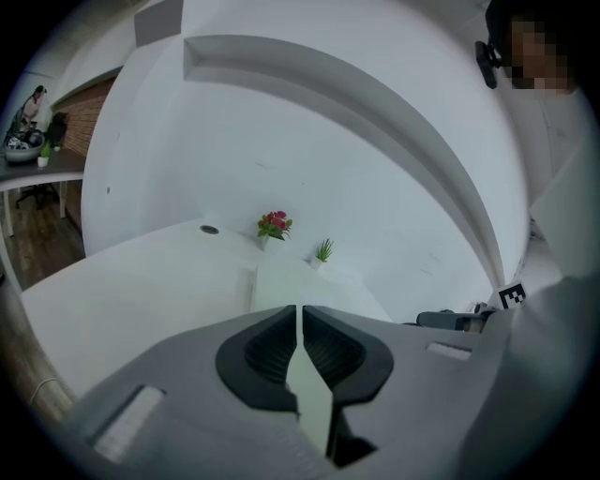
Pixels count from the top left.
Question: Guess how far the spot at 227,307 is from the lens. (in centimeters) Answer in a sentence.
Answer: The z-distance from the camera to the spot at 227,307 is 26.2 centimeters.

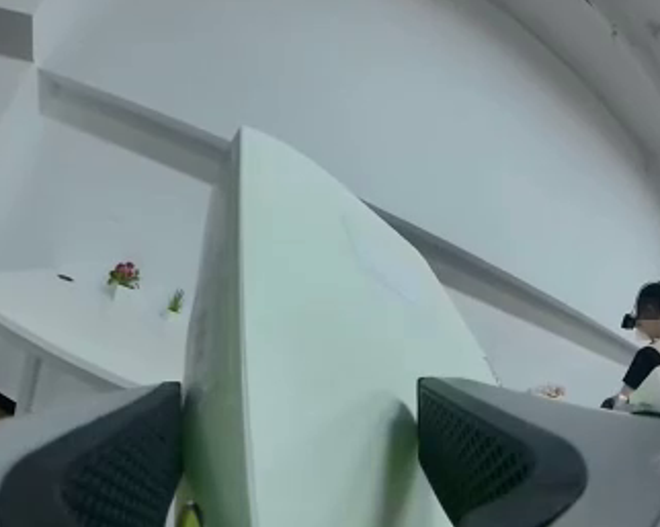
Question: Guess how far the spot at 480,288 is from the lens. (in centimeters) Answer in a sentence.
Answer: The z-distance from the camera to the spot at 480,288 is 168.6 centimeters.

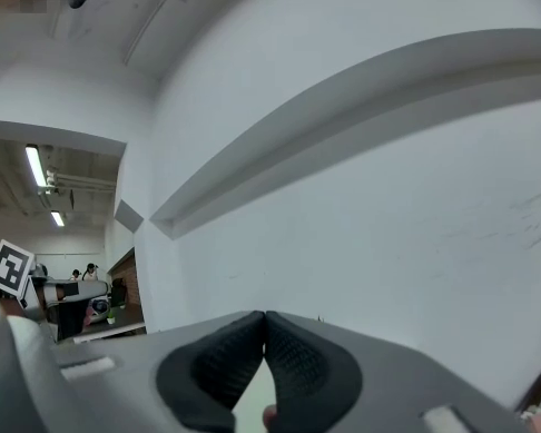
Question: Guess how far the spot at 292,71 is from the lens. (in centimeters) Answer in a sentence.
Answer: The z-distance from the camera to the spot at 292,71 is 42.8 centimeters.

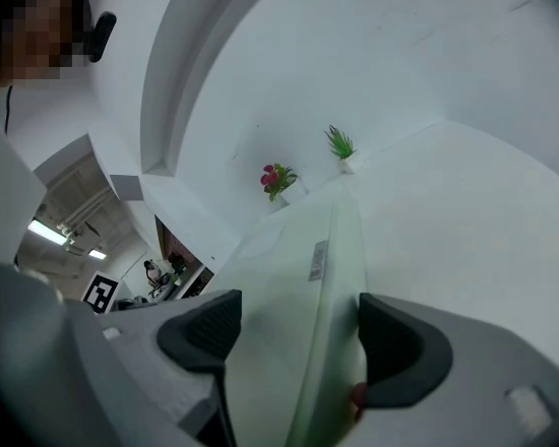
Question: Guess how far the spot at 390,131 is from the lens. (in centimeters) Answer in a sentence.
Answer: The z-distance from the camera to the spot at 390,131 is 29.2 centimeters.

